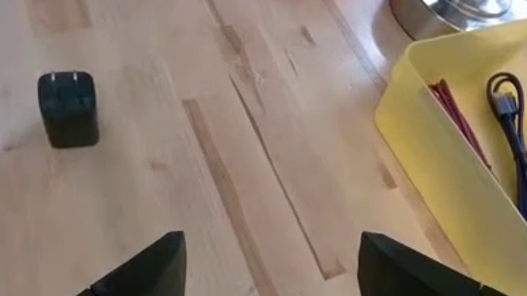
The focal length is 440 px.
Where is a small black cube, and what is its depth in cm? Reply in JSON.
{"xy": [68, 109], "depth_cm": 25.5}
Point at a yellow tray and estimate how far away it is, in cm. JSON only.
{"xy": [459, 182], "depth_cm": 28.7}
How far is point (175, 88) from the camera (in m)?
0.325
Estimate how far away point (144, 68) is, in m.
0.329
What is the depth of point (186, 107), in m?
0.319
